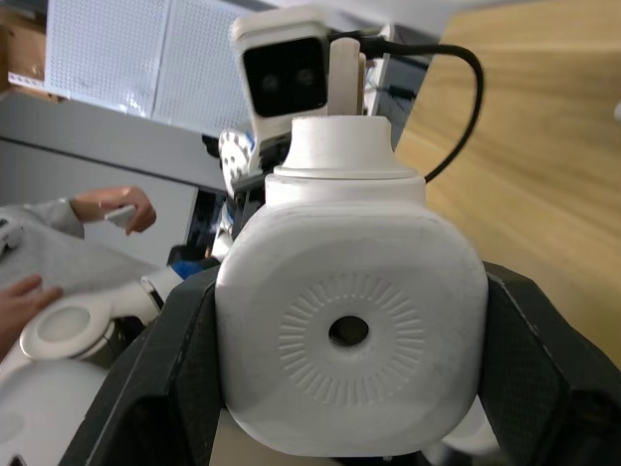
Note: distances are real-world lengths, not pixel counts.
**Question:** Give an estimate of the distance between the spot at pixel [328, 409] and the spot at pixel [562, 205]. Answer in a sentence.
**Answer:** The distance separating the spot at pixel [328, 409] and the spot at pixel [562, 205] is roughly 378 mm.

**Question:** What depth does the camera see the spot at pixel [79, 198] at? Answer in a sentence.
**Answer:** From the viewpoint of this photo, the spot at pixel [79, 198] is 898 mm away.

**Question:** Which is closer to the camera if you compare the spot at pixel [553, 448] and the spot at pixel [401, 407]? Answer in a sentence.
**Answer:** Depth-wise, of the spot at pixel [553, 448] and the spot at pixel [401, 407], the nearer is the spot at pixel [553, 448].

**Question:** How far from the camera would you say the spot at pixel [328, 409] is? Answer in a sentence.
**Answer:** Along the camera's viewing axis, the spot at pixel [328, 409] is 83 mm out.

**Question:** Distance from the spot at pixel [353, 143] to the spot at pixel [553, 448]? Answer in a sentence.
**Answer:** As the crow flies, the spot at pixel [553, 448] to the spot at pixel [353, 143] is 64 mm.

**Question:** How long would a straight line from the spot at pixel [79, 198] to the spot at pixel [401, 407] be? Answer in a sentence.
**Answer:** The segment joining the spot at pixel [79, 198] and the spot at pixel [401, 407] has a length of 994 mm.

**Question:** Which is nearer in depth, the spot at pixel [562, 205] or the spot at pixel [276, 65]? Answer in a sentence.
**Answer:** Of the two, the spot at pixel [562, 205] and the spot at pixel [276, 65], the one nearest the camera is the spot at pixel [276, 65].

